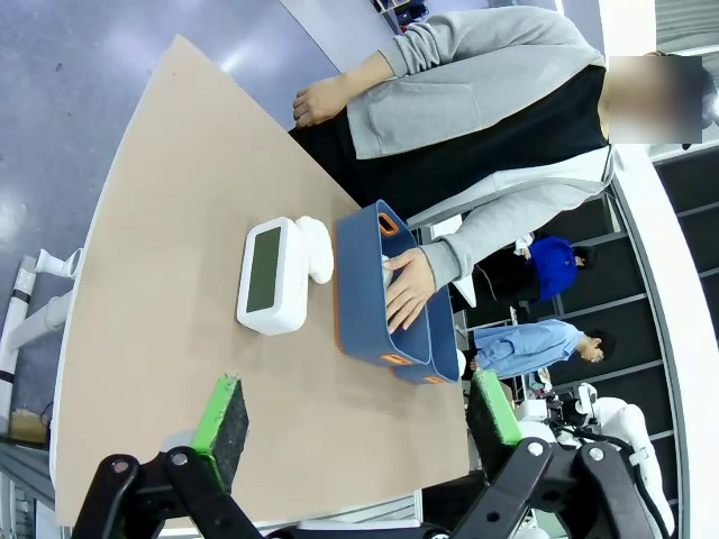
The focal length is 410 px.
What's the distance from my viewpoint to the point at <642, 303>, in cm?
392.1
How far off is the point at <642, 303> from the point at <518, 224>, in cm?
434.0
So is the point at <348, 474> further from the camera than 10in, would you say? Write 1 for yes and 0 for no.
1
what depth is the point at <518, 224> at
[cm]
77.4
